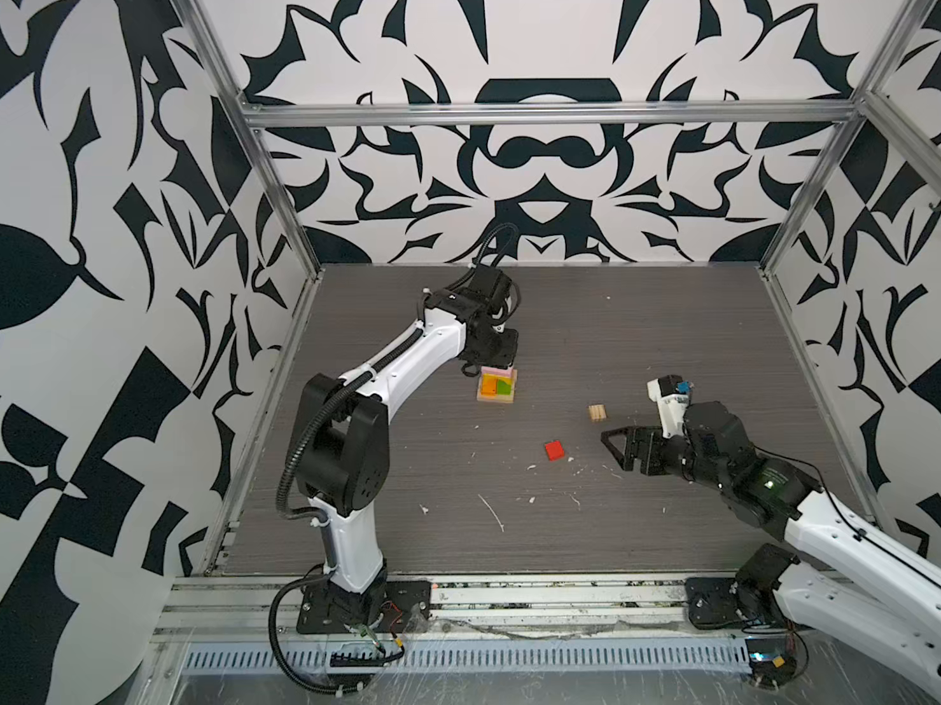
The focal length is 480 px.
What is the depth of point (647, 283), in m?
1.25
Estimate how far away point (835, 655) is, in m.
0.71
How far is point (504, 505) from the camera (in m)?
0.86
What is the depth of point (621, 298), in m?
1.20
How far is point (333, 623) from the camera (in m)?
0.73
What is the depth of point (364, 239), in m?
1.22
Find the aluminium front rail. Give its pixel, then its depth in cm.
(503, 625), 74.5 cm
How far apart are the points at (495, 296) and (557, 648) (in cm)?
53.6
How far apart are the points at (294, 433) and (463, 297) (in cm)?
27.4
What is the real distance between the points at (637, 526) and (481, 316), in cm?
47.5
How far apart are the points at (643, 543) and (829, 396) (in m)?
0.56
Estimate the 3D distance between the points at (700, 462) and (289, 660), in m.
0.66
